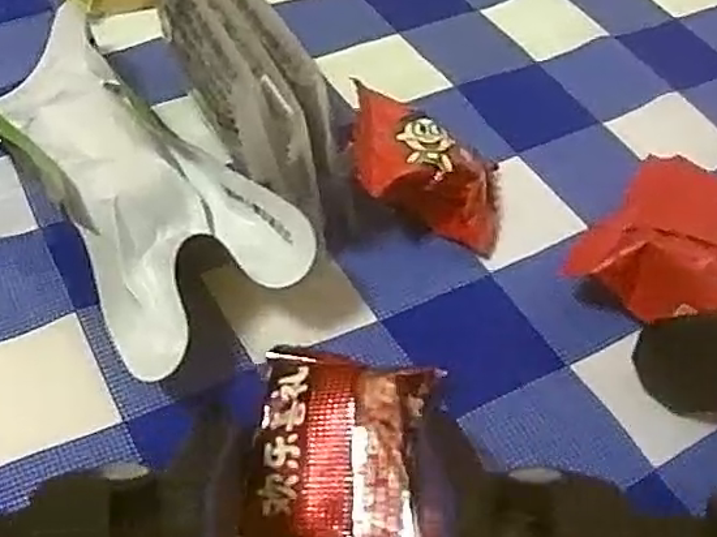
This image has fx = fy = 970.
Operator: If this photo were mirrored horizontally, which would appear on the right, the silver-white pouch or the small red candy @ (426,162)?
Robot: the silver-white pouch
Operator: After a horizontal flip of the image, would the silver-white pouch sit on the left side of the dark red snack packet @ (339,488)?
Robot: no
Operator: With sorted(objs, key=lambda o: o.x), would the grey printed sachet @ (244,64) appear before or after a detection at the image's centre column?
Robot: before
Operator: Moving your eyes downward from the top of the picture, which do you hit first: the small red candy @ (426,162) or the grey printed sachet @ (244,64)?
Robot: the grey printed sachet
Operator: Sliding a ruler held flat across the picture from its top edge downward, which of the dark red snack packet @ (339,488) or the silver-white pouch does the ruler reach first?
Robot: the silver-white pouch
